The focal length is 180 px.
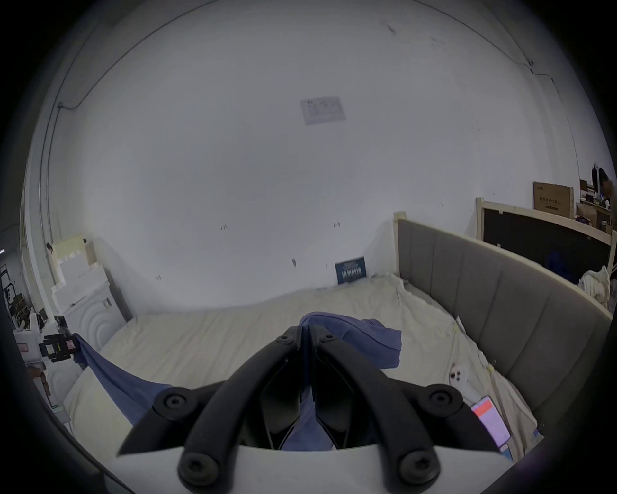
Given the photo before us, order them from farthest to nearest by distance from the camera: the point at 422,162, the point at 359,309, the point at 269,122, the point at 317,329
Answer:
the point at 422,162, the point at 269,122, the point at 359,309, the point at 317,329

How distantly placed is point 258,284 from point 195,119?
106.7 cm

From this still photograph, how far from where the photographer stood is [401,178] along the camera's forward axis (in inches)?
36.53

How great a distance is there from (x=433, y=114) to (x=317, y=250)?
4.010ft

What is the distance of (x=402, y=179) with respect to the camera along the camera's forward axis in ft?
3.04

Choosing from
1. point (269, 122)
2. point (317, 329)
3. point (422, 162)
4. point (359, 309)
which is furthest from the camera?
point (422, 162)

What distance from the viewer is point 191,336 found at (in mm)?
743

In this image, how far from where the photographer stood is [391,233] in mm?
1007

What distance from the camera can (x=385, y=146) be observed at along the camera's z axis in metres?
0.88

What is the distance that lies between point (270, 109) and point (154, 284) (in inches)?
54.74

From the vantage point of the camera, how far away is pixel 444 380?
1.022 feet

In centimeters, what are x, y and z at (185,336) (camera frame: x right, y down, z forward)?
(-64.5, 46.8, 74.1)

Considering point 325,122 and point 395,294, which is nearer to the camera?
point 395,294

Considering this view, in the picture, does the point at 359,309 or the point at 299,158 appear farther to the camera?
the point at 299,158

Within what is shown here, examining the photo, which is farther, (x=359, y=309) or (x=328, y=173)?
(x=328, y=173)

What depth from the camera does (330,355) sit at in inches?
2.80

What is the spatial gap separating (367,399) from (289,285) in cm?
102.8

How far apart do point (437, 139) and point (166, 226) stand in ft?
5.97

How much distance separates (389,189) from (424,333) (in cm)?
76.5

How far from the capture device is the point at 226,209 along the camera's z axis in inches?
36.08

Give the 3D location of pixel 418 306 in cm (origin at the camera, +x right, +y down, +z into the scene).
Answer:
(43.4, 23.2, 61.8)

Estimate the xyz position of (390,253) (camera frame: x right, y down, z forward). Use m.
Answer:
(0.498, 0.035, 1.038)

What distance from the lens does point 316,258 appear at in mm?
1018
